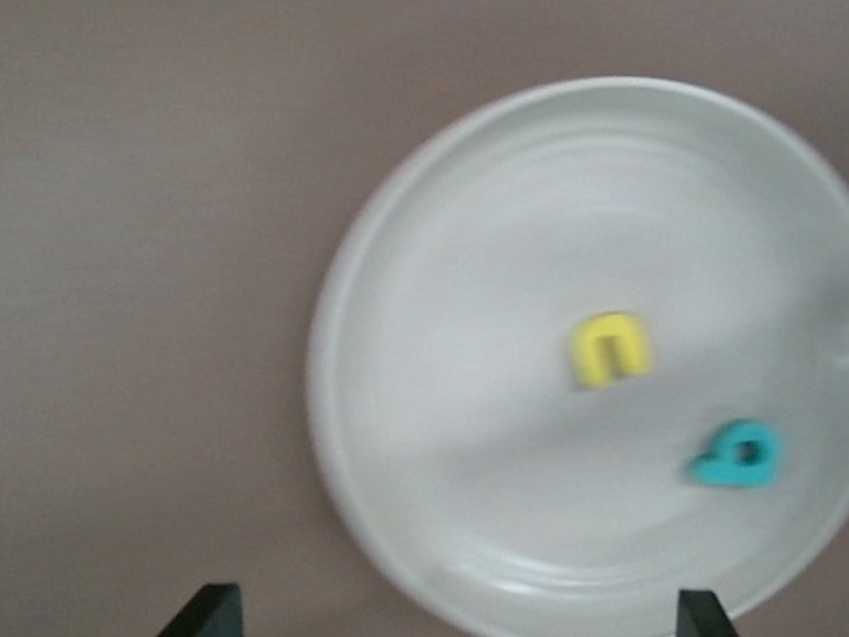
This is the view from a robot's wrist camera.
1. Along the approach axis only, how far from the fingertips to the beige plate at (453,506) in centimeters? Leave out the unit.
10.2
2. I need to line up with the beige plate. How far sideways in centimeters? Leave out the unit. Positive means right.
-1.0
